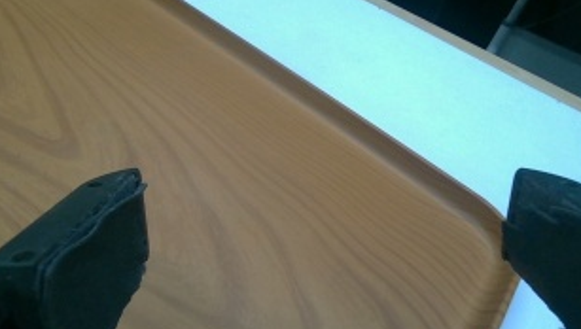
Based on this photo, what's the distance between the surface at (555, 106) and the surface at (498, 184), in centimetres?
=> My estimate is 17.0 centimetres.
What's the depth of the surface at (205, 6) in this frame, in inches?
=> Maybe 13.5 inches.
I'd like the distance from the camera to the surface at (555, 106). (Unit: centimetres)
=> Its depth is about 37.0 centimetres.
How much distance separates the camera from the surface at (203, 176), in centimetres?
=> Around 19.5 centimetres.
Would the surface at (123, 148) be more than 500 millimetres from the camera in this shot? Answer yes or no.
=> no
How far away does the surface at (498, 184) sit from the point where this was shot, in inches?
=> Roughly 10.1 inches from the viewpoint.
